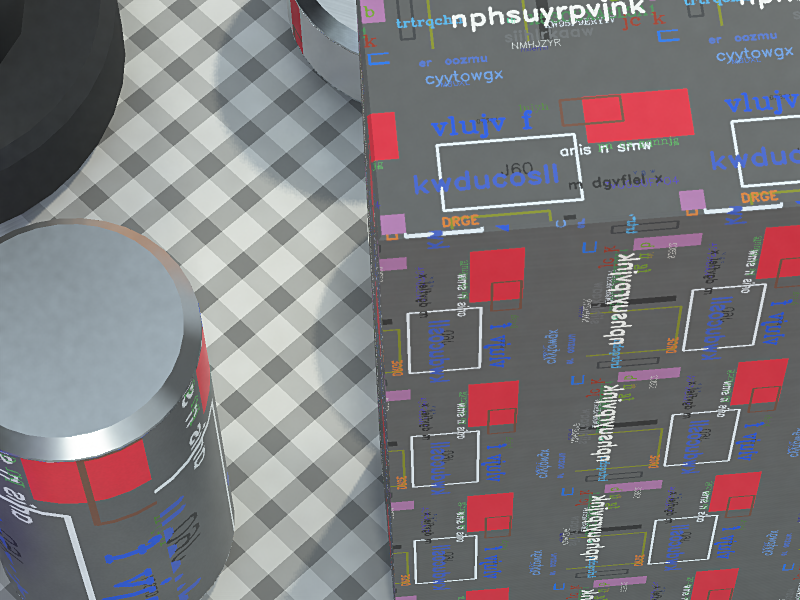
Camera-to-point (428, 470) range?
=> ~65.2 cm
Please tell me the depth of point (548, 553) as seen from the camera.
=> ~70.3 cm
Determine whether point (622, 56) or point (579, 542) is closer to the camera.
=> point (622, 56)
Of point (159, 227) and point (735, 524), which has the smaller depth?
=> point (735, 524)
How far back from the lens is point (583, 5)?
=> ~57.8 cm
